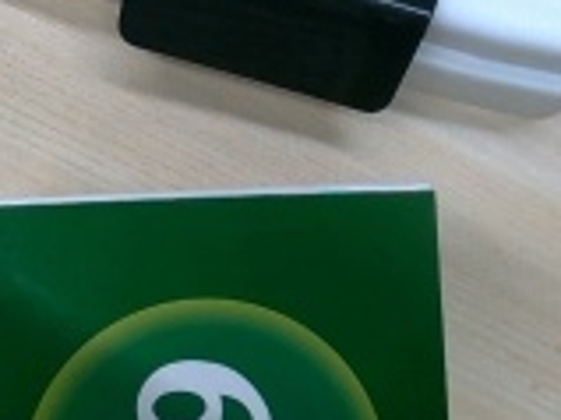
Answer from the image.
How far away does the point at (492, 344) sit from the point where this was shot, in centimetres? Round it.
20 centimetres
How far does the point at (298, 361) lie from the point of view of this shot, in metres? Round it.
0.11 metres
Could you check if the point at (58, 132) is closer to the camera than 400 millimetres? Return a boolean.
True
